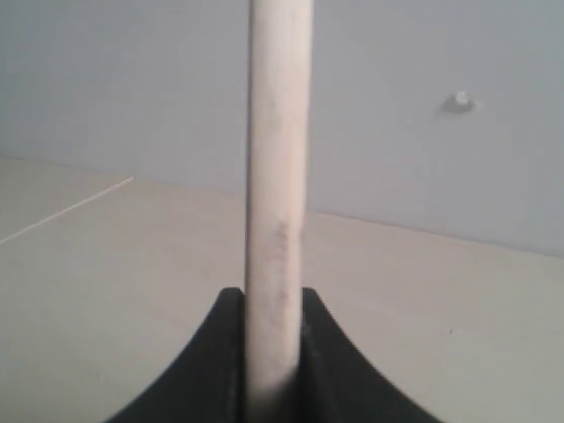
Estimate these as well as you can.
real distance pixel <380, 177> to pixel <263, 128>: 16.8 in
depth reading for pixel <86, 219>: 26.2 in
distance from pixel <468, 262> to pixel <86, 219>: 18.9 in
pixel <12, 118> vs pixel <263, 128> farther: pixel <12, 118>
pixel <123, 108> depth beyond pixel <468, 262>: 11.3 in
